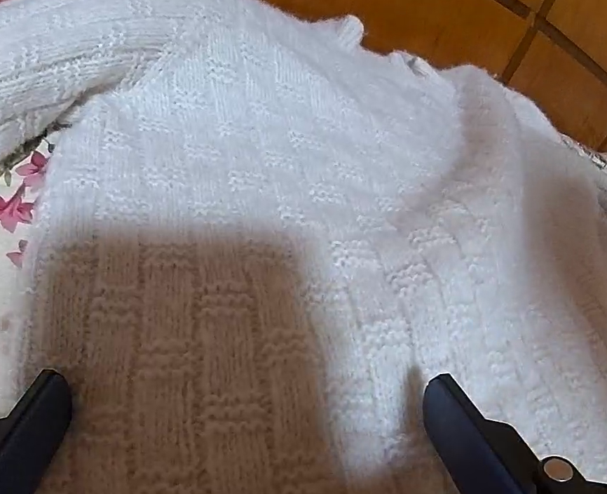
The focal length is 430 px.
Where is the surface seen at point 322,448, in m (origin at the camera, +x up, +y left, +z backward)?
(-0.051, -0.006, -0.102)

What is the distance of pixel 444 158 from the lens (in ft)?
0.81

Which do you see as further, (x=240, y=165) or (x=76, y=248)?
(x=240, y=165)

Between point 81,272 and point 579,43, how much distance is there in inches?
29.36

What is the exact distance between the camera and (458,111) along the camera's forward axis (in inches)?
12.54

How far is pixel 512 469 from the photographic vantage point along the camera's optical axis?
7.0 cm

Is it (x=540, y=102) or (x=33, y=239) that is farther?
(x=540, y=102)

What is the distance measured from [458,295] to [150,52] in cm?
16.4

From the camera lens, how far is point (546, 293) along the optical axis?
188 mm

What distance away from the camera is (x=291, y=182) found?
17.8 cm

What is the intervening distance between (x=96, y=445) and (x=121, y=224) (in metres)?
0.07

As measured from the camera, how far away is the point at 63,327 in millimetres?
104

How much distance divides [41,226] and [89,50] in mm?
79

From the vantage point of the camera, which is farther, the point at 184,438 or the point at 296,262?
the point at 296,262

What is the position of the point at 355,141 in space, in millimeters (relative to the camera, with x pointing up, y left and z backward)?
(55, -28, -222)

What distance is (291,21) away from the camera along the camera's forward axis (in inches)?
11.17

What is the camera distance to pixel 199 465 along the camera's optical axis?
9.2 centimetres
